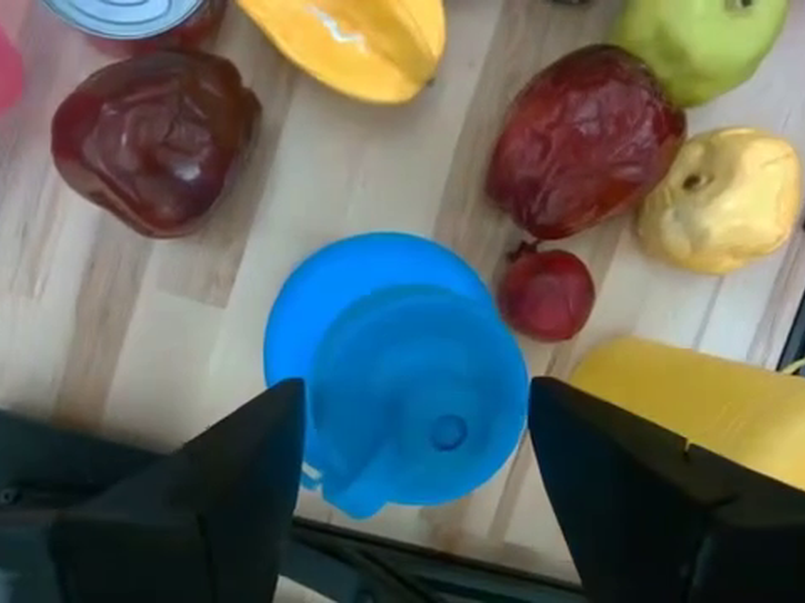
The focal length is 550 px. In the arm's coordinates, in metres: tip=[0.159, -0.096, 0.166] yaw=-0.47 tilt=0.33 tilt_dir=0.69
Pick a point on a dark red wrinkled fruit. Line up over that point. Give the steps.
Dark red wrinkled fruit: pixel (155, 136)
Going straight down, the gripper lands at: (424, 401)
Gap right in the picture ≈ -0.079 m
Gap up in the picture ≈ 0.080 m
Picture right, in the arm's axes = (cos(yaw), sin(yaw)) = (cos(-0.47), sin(-0.47)) = (0.892, -0.453)
Picture up, in the arm's axes = (-sin(yaw), cos(yaw)) = (0.453, 0.892)
Move = gap right × picture right + gap up × picture up = -0.079 × (0.892, -0.453) + 0.080 × (0.453, 0.892) = (-0.034, 0.107) m
New position = tip + move = (0.159, -0.096) + (-0.034, 0.107) = (0.125, 0.011) m
Length of the move = √((-0.034)² + 0.107²) = 0.112 m
Lined up before moving (within 0.02 m)? 0.112 ≥ 0.02, so no
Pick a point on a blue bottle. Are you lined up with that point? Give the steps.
Blue bottle: pixel (398, 389)
Going straight down, the gripper lands at: (424, 401)
Gap right in the picture ≈ -0.007 m
Gap up in the picture ≈ 0.004 m
Picture right, in the arm's axes = (cos(yaw), sin(yaw)) = (cos(-0.47), sin(-0.47)) = (0.892, -0.453)
Picture up, in the arm's axes = (-sin(yaw), cos(yaw)) = (0.453, 0.892)
Move = gap right × picture right + gap up × picture up = -0.007 × (0.892, -0.453) + 0.004 × (0.453, 0.892) = (-0.004, 0.007) m
New position = tip + move = (0.159, -0.096) + (-0.004, 0.007) = (0.155, -0.089) m
Length of the move = √((-0.004)² + 0.007²) = 0.008 m
Lined up (within 0.02 m)? 0.008 < 0.02, so yes
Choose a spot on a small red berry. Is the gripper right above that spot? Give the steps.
Small red berry: pixel (547, 292)
Going straight down, the gripper lands at: (424, 401)
Gap right in the picture ≈ 0.092 m
Gap up in the picture ≈ 0.019 m
Picture right, in the arm's axes = (cos(yaw), sin(yaw)) = (cos(-0.47), sin(-0.47)) = (0.892, -0.453)
Picture up, in the arm's axes = (-sin(yaw), cos(yaw)) = (0.453, 0.892)
Move = gap right × picture right + gap up × picture up = 0.092 × (0.892, -0.453) + 0.019 × (0.453, 0.892) = (0.091, -0.025) m
New position = tip + move = (0.159, -0.096) + (0.091, -0.025) = (0.250, -0.121) m
Length of the move = √(0.091² + (-0.025)²) = 0.094 m
Lined up (within 0.02 m)? 0.094 ≥ 0.02, so no
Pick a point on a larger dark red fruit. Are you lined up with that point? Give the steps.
Larger dark red fruit: pixel (584, 138)
Going straight down, the gripper lands at: (424, 401)
Gap right in the picture ≈ 0.097 m
Gap up in the picture ≈ 0.086 m
Picture right, in the arm's axes = (cos(yaw), sin(yaw)) = (cos(-0.47), sin(-0.47)) = (0.892, -0.453)
Picture up, in the arm's axes = (-sin(yaw), cos(yaw)) = (0.453, 0.892)
Move = gap right × picture right + gap up × picture up = 0.097 × (0.892, -0.453) + 0.086 × (0.453, 0.892) = (0.125, 0.033) m
New position = tip + move = (0.159, -0.096) + (0.125, 0.033) = (0.284, -0.063) m
Length of the move = √(0.125² + 0.033²) = 0.129 m
Lined up (within 0.02 m)? 0.129 ≥ 0.02, so no
